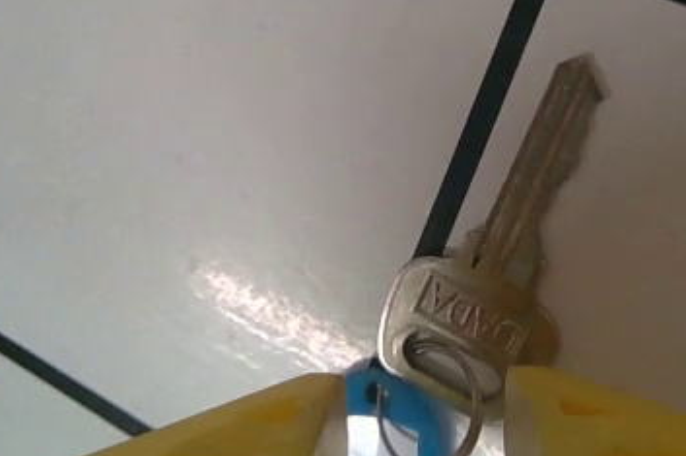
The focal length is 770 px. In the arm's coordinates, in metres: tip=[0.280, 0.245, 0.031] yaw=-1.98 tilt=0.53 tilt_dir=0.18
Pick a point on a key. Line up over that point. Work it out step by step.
Key: pixel (506, 233)
Where the gripper would land: (464, 361)
Error right in the image: about 0.006 m
Error up in the image: about 0.019 m
Image right, in the arm's axes = (cos(yaw), sin(yaw)) = (cos(-1.98), sin(-1.98)) = (-0.398, -0.917)
Image up, in the arm's axes = (-sin(yaw), cos(yaw)) = (0.917, -0.398)
Move = error right * image right + error up * image up = 0.006 * (-0.398, -0.917) + 0.019 * (0.917, -0.398) = (0.015, -0.013) m
New position = tip + move = (0.280, 0.245) + (0.015, -0.013) = (0.295, 0.232) m
Distance to move = sqrt(0.015^2 + (-0.013)^2) = 0.01985 m
Lined up to begin with (within 0.02 m)? 0.01985 < 0.02, so yes
